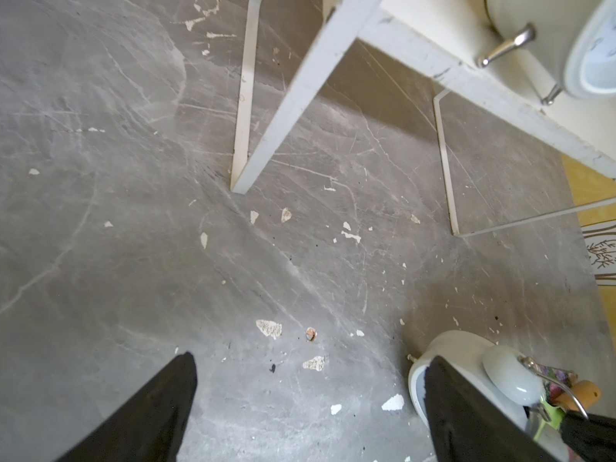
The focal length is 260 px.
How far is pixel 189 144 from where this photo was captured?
205 millimetres

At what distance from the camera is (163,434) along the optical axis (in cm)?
7.9

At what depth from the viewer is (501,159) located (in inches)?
17.62

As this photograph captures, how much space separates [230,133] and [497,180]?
42.8 centimetres

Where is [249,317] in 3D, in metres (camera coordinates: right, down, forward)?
(-0.045, 0.061, 0.198)

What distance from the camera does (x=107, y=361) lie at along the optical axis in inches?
6.09

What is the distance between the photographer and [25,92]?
0.163m

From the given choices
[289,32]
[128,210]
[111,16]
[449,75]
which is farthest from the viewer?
[289,32]

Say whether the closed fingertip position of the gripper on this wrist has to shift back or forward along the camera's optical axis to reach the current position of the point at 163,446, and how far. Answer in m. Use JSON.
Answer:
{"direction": "back", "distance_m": 0.018}

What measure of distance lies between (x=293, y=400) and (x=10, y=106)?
0.871ft

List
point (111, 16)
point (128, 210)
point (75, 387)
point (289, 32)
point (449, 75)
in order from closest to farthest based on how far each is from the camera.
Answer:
point (449, 75) → point (75, 387) → point (128, 210) → point (111, 16) → point (289, 32)

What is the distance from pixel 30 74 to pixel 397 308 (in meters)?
0.340

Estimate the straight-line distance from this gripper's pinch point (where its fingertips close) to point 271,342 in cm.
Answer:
11.3

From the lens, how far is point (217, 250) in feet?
0.648

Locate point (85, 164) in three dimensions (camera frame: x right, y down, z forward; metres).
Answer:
(-0.149, -0.042, 0.170)

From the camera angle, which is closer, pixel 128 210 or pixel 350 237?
pixel 128 210

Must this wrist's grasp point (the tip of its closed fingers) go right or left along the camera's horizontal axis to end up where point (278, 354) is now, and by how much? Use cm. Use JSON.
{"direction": "left", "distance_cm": 2.2}

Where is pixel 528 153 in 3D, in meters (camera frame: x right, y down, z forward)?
(0.433, -0.144, 0.508)

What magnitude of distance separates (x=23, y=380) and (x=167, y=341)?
0.223 ft

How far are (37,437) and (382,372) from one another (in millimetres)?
236

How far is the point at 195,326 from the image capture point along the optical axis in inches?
7.08

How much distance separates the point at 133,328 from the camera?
0.536 ft

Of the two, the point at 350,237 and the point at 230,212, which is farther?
the point at 350,237

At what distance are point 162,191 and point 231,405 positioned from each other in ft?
0.495

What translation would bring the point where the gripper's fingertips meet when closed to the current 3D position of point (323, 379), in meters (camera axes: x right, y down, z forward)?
(0.014, 0.065, 0.118)

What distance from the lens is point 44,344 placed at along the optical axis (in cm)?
14.4
